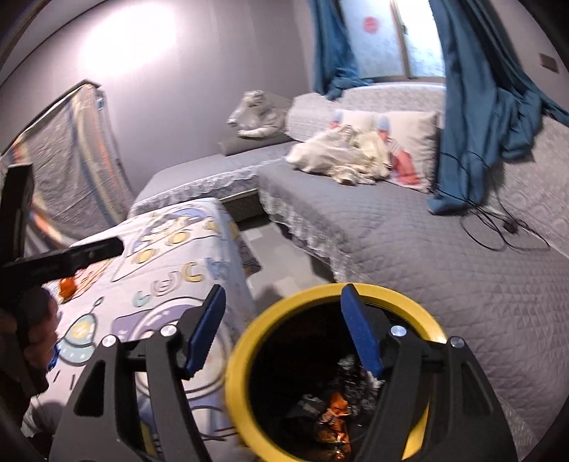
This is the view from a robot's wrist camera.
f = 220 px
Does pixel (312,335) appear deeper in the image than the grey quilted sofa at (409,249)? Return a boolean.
False

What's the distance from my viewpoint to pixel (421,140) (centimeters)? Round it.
About 74 centimeters.

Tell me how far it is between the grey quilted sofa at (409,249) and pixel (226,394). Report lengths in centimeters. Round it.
About 51 centimeters.

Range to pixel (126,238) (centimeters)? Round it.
About 50 centimeters.

